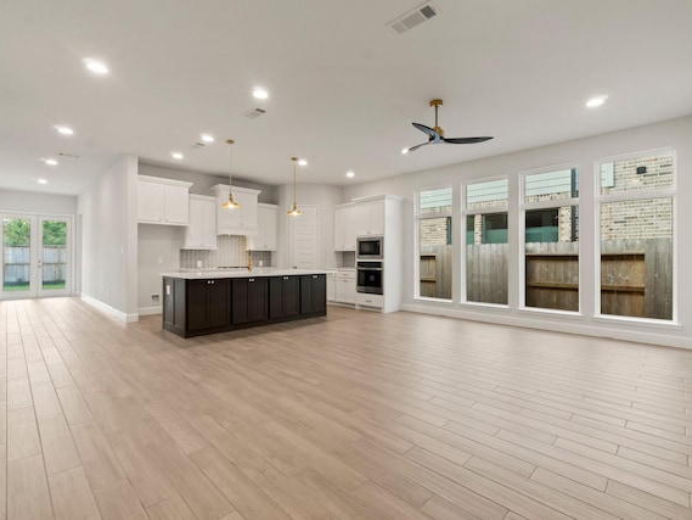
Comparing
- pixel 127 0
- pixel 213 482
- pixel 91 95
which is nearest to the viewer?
pixel 213 482

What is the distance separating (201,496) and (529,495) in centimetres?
167

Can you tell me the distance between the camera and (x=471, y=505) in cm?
173

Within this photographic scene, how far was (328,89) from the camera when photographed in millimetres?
3981

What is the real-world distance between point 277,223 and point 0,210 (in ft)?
25.1

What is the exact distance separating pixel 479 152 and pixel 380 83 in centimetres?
330

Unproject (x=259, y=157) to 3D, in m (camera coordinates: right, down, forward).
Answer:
(-1.65, -1.96, 6.77)

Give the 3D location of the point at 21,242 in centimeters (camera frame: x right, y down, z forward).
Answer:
(-916, -48, 998)

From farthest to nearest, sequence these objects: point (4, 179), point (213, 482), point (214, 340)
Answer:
point (4, 179)
point (214, 340)
point (213, 482)

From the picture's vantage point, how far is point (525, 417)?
2.70m

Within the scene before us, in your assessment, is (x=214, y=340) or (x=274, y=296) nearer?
(x=214, y=340)

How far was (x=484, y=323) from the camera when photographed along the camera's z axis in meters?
6.59

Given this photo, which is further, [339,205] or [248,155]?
[339,205]

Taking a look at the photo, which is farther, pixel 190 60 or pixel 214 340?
pixel 214 340

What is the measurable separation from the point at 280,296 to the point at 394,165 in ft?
11.7

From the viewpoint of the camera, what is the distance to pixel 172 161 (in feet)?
22.9

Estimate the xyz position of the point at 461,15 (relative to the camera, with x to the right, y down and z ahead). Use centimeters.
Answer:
(90, -191, 276)

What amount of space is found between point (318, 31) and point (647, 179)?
5.20m

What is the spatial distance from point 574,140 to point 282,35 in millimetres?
5028

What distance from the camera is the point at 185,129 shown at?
5233mm

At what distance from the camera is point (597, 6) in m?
2.67

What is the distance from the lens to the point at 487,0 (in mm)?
2607

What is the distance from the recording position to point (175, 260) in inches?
303
